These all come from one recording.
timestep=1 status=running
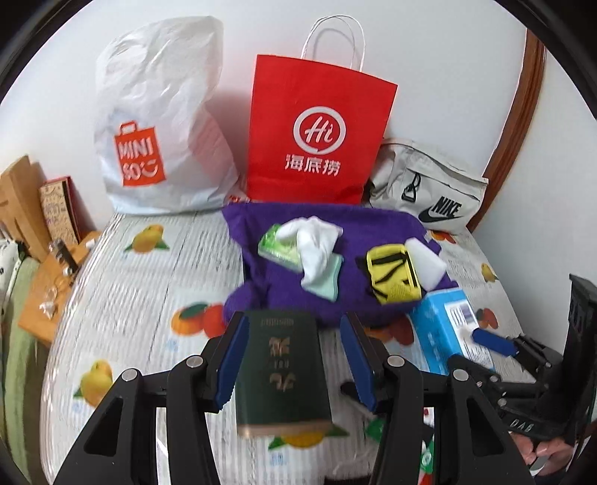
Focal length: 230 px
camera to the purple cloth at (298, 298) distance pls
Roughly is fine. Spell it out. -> Two hundred ninety-six millimetres
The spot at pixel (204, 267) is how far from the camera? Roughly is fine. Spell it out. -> Three hundred five millimetres
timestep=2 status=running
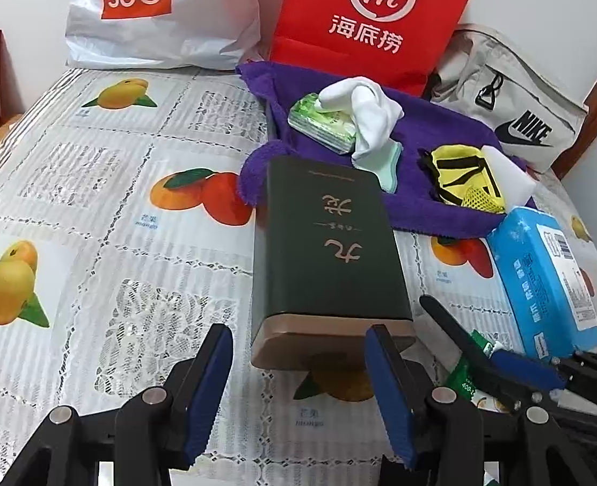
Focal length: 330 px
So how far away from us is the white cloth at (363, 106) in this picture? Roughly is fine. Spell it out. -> Two hundred fifty-five millimetres
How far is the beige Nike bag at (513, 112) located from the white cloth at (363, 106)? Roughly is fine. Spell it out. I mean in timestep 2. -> Three hundred thirty-eight millimetres
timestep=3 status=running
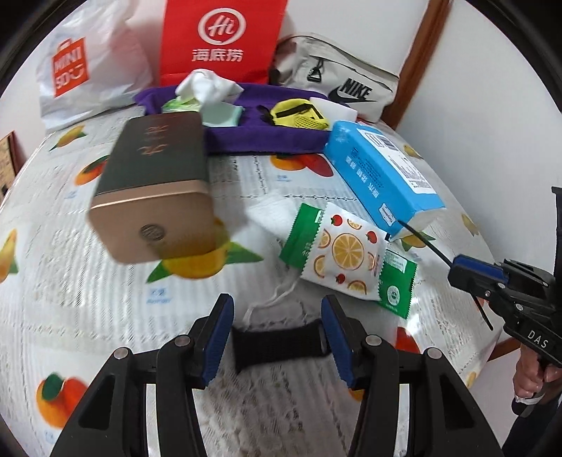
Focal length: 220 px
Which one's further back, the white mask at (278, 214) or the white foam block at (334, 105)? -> The white foam block
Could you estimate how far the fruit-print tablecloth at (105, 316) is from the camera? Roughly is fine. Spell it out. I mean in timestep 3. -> One hundred five millimetres
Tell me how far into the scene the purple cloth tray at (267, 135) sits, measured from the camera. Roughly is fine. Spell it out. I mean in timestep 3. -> Two hundred twenty millimetres
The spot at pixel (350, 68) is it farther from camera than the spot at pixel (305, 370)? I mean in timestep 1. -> Yep
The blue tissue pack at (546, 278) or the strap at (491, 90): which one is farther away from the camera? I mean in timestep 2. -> The strap
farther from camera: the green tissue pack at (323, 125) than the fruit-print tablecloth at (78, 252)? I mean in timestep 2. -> Yep
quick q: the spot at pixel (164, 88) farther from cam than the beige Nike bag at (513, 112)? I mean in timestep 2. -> Nope
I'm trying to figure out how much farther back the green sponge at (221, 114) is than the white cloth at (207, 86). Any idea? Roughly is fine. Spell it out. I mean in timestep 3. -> Fifty-two millimetres
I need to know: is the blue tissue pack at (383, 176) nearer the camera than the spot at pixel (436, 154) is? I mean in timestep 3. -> Yep
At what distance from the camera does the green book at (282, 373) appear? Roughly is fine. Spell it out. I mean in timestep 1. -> One hundred seventy-five millimetres
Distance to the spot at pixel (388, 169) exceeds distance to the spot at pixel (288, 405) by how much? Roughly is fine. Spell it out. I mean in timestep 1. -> Two hundred fifty-nine millimetres
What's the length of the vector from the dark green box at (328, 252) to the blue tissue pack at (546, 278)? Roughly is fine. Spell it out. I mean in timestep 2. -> Two hundred sixteen millimetres
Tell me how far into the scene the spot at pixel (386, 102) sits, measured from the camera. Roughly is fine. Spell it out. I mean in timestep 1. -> Two hundred eighty-eight millimetres
